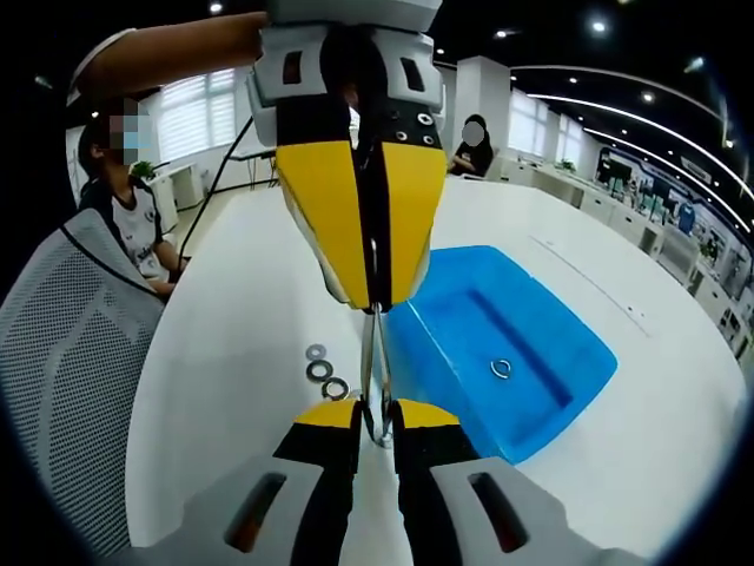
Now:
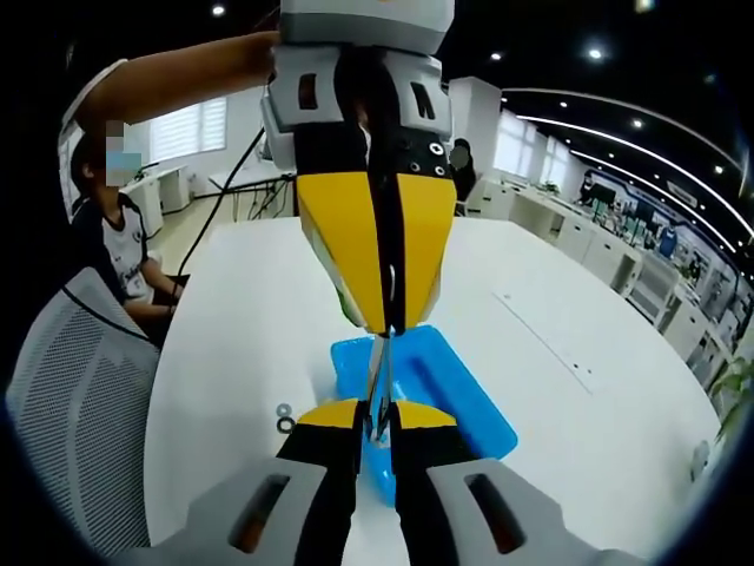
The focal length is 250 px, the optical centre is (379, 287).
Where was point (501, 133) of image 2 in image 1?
[513, 112]
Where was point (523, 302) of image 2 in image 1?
[566, 249]
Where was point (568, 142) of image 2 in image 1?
[580, 119]
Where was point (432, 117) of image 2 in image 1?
moved
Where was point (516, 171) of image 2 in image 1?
[531, 150]
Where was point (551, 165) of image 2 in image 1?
[566, 143]
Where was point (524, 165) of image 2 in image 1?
[539, 144]
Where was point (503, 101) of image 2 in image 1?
[513, 80]
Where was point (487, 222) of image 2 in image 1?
[510, 186]
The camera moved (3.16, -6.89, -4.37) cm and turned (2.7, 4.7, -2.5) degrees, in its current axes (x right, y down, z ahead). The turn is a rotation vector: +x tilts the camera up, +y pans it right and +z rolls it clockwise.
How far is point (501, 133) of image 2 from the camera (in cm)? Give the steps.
Same point in image 1: (513, 112)
Lens distortion: too large to triangulate
Estimated depth ≈ 386.2 cm
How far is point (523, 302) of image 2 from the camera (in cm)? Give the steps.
Same point in image 1: (566, 249)
Lens distortion: too large to triangulate
Estimated depth ≈ 44.5 cm
